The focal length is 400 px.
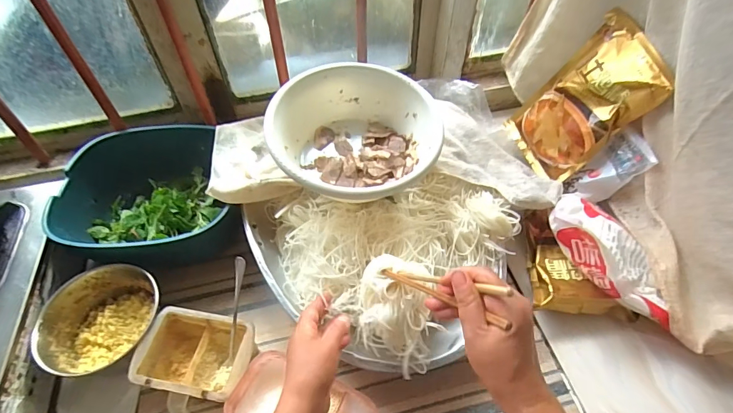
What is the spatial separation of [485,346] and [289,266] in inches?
13.63

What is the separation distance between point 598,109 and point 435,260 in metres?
0.41

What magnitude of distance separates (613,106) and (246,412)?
727mm

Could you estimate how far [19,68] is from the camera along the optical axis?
2.130 feet

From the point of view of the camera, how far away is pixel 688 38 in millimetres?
509

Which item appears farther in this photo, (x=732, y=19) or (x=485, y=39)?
(x=485, y=39)

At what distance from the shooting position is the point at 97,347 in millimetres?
570

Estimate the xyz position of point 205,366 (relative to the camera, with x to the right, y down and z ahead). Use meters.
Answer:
(-0.218, 0.216, 0.540)

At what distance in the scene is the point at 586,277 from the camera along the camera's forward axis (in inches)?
23.39

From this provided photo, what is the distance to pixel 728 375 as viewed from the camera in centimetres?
54.7

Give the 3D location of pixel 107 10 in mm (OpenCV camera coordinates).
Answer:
(-407, -308, 627)

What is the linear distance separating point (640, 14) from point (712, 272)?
1.324ft

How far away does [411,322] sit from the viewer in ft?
1.60

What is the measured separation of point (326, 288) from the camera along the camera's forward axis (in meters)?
0.54

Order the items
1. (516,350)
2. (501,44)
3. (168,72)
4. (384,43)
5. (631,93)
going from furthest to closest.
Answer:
(501,44) > (384,43) > (168,72) > (631,93) > (516,350)

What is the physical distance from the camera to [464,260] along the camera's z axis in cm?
56.9

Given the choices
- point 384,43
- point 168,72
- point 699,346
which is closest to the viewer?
point 699,346

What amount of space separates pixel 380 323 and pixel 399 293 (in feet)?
0.14

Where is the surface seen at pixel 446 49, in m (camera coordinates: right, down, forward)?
(0.155, -0.305, 0.777)

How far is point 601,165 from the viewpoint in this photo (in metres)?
0.71

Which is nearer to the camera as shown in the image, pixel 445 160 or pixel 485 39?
pixel 445 160

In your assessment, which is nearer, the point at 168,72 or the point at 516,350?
the point at 516,350

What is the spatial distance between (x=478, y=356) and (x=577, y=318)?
0.35 metres
